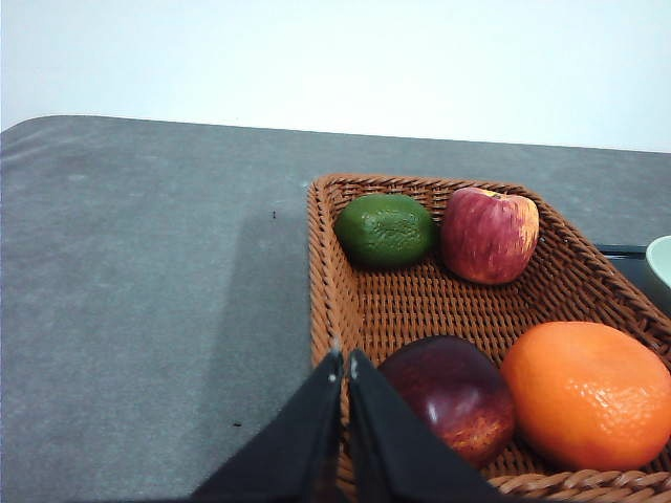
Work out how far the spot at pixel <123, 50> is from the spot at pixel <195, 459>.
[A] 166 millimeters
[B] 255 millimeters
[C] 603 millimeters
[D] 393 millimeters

C

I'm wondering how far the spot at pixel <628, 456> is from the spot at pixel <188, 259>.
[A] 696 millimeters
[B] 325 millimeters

B

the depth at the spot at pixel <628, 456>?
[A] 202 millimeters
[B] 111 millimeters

A

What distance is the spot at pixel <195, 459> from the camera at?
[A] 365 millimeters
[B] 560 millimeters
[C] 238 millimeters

C

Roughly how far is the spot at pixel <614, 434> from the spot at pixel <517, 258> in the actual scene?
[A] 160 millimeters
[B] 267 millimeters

A

